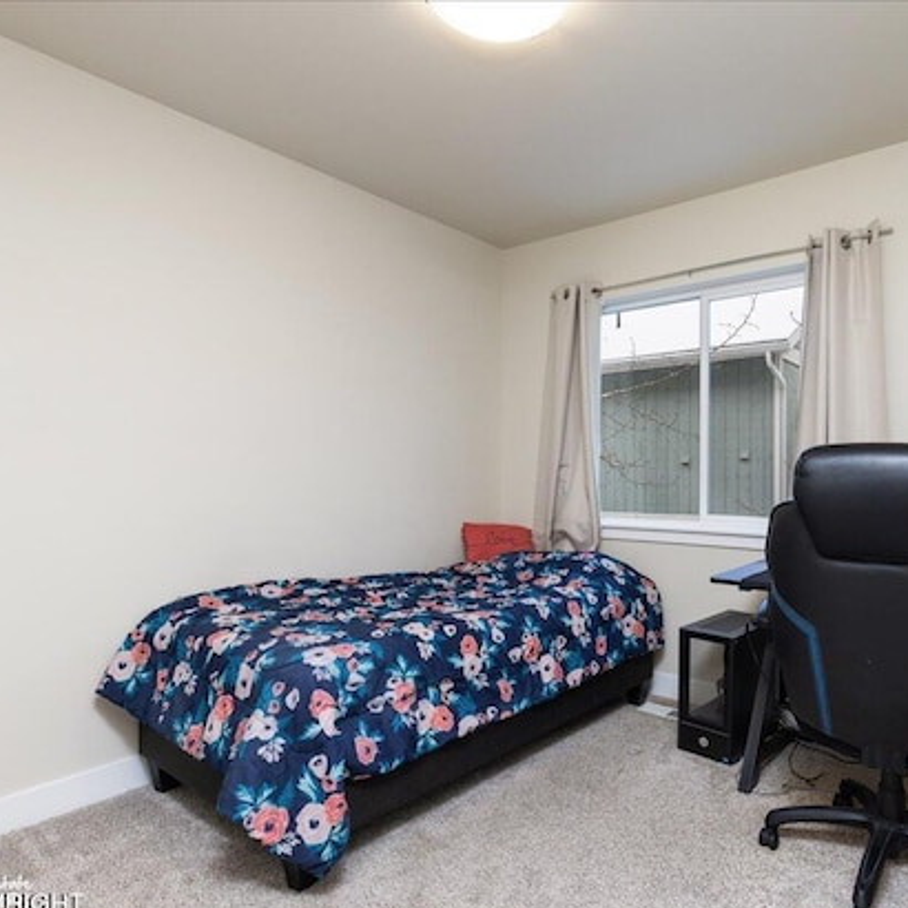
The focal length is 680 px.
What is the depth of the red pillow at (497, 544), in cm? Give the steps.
Opposite edges: (461, 543), (532, 534)
Real size ≈ 37.6 cm
Apparent size = √((532 - 461)² + (543 - 534)²) = 72 px
Depth = focal length · real size / apparent size = 680 · 37.6 / 72 = 355.1 cm
